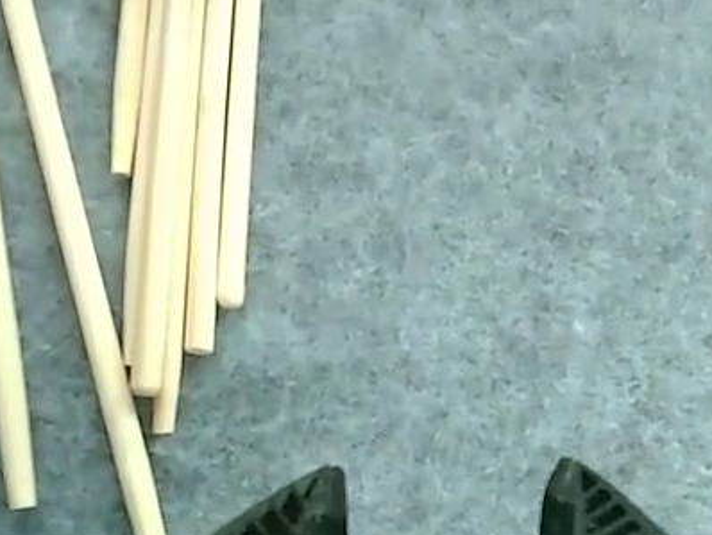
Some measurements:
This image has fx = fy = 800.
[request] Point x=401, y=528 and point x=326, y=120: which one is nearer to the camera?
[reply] Point x=401, y=528
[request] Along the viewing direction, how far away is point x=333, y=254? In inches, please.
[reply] Approx. 6.7 in
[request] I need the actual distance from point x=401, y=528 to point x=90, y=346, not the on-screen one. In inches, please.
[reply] Approx. 2.7 in
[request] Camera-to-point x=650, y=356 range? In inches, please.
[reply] Approx. 6.9 in
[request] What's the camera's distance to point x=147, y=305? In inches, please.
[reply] Approx. 5.9 in
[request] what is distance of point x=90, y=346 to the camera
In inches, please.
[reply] Approx. 6.0 in
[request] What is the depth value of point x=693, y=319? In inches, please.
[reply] Approx. 7.1 in
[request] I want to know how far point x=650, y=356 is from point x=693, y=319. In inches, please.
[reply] Approx. 0.6 in
